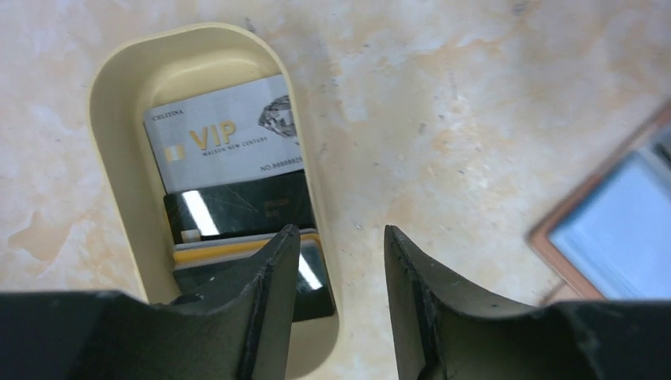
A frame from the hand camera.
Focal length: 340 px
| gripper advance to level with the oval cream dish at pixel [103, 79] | 6.6 centimetres |
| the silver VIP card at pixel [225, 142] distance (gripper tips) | 9.4 centimetres |
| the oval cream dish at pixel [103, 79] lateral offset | 11.6 centimetres left |
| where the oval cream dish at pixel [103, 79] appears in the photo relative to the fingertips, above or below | above |
